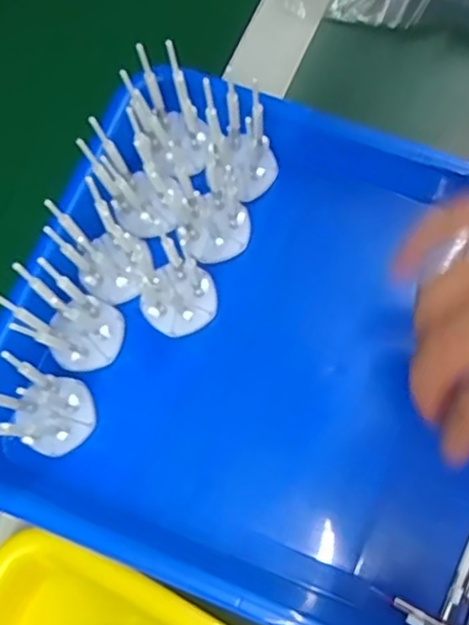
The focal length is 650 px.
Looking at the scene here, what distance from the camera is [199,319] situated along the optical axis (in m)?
0.34

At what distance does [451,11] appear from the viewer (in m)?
0.38

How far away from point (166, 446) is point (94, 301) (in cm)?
8.3

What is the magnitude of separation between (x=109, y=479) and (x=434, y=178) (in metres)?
0.23

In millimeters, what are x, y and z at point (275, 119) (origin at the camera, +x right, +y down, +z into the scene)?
(23, -105, 358)

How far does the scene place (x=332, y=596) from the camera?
0.991 feet

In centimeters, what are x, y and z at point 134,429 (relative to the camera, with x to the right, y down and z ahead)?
(-5.2, 6.1, 34.0)

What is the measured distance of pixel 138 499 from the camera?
0.33 m

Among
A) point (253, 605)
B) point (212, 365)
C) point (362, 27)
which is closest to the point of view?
point (253, 605)

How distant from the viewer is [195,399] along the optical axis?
352 millimetres

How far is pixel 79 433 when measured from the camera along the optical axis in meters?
0.33

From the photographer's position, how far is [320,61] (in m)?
0.40

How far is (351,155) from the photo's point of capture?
34.9 cm

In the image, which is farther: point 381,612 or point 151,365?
point 151,365

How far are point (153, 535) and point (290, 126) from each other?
0.733 ft

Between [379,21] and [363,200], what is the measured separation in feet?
0.40

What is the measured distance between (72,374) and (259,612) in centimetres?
15.1

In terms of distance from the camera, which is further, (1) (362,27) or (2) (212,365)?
(1) (362,27)

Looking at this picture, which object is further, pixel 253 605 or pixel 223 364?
pixel 223 364

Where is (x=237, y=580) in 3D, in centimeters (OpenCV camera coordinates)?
(0.2, 12.4, 29.5)

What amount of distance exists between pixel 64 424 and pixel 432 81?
0.29 metres

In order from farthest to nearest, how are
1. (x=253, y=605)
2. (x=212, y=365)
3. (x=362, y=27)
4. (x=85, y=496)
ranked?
(x=362, y=27), (x=212, y=365), (x=85, y=496), (x=253, y=605)

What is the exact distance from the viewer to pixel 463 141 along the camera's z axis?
375 millimetres
